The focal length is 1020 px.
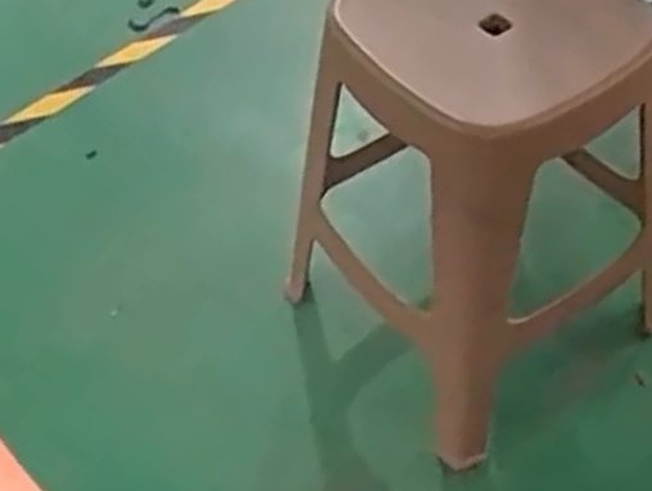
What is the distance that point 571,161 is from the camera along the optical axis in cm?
127.0

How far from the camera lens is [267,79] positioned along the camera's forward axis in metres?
1.509

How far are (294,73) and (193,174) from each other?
0.674 ft

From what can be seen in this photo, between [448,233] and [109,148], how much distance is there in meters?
0.699

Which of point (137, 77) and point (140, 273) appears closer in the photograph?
point (140, 273)

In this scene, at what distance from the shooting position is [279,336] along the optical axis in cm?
132.2

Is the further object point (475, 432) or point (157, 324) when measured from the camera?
point (157, 324)

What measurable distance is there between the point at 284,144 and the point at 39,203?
0.392 m

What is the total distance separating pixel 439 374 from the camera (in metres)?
1.140

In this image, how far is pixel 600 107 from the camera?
902 millimetres

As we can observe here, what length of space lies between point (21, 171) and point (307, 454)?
2.142ft

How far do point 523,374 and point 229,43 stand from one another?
70.2cm

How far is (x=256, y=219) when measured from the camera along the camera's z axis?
1415 mm

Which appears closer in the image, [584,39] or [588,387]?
[584,39]

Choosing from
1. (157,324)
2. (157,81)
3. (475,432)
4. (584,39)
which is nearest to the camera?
(584,39)

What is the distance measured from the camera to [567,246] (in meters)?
1.334

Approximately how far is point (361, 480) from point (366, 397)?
0.319 feet

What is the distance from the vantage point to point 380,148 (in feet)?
4.049

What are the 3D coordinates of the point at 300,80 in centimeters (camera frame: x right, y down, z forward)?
(-3.5, -23.6, 148.7)

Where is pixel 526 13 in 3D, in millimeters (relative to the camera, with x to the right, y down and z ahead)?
(191, -220, 971)

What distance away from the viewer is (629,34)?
0.929 metres

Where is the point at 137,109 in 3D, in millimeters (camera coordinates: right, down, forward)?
(-288, -207, 1603)

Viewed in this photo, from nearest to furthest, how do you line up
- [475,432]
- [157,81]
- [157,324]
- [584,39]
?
[584,39] < [475,432] < [157,324] < [157,81]
